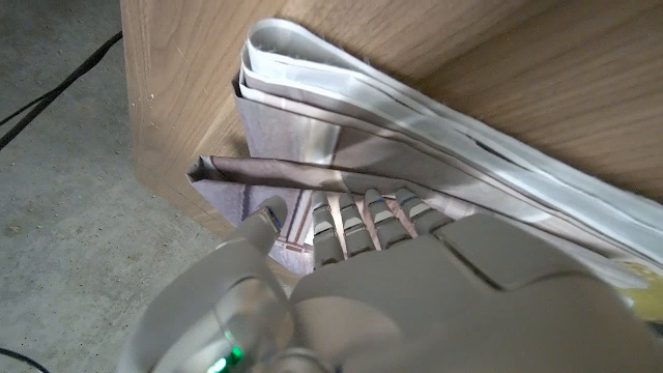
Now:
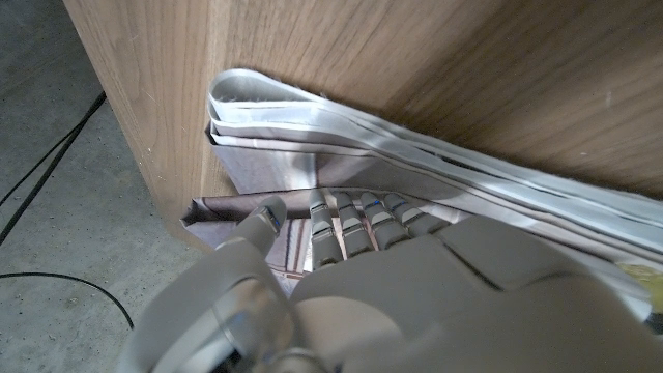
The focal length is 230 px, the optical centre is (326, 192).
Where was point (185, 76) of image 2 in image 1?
[232, 48]
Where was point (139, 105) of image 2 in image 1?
[161, 53]
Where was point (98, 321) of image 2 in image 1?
[44, 255]
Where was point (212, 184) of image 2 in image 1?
[215, 146]
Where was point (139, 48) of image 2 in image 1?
[188, 6]
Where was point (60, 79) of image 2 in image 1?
out of view
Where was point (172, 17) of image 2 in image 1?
out of view
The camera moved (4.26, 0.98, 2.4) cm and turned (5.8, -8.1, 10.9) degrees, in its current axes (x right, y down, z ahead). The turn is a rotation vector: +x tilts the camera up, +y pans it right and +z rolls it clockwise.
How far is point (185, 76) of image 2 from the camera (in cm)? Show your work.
Match in image 1: (232, 48)
Lens distortion: small, but non-square pixels can throw off triangulation
Depth by eye ≈ 17.3 cm
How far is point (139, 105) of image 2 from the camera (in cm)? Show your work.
Match in image 1: (161, 53)
Lens distortion: small, but non-square pixels can throw off triangulation
Depth by eye ≈ 22.8 cm
